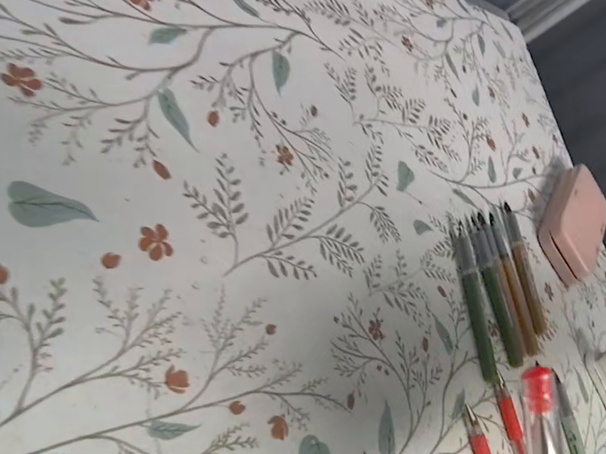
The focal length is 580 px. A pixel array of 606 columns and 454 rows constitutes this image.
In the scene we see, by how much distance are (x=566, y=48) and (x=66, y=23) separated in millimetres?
671

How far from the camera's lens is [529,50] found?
2.631 feet

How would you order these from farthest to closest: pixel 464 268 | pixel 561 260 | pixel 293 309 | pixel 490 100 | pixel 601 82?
1. pixel 601 82
2. pixel 490 100
3. pixel 561 260
4. pixel 464 268
5. pixel 293 309

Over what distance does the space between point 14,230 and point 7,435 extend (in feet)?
0.237

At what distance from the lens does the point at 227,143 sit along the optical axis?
337mm

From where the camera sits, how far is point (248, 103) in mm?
360

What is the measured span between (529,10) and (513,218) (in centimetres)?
39.5

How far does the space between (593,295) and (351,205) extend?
0.372 m

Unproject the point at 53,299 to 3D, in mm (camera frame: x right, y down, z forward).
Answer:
(-93, 27, 246)

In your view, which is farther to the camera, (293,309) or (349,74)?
(349,74)

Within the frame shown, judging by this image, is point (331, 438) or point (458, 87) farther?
point (458, 87)

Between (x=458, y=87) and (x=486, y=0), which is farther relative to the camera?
(x=486, y=0)

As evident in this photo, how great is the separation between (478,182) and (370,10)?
0.165m

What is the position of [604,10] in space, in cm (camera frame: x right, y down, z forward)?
(39.6, -26.6, 72.8)

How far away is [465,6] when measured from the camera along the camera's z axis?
64.9cm

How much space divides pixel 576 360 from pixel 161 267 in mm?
416

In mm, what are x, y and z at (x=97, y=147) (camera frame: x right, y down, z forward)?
(-87, -32, 286)

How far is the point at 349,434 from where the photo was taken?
31.1cm

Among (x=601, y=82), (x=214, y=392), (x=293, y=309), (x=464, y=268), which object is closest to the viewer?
(x=214, y=392)

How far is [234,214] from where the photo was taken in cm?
32.1

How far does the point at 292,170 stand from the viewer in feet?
1.191

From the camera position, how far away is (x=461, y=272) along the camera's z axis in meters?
0.441

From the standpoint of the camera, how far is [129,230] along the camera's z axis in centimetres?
27.9
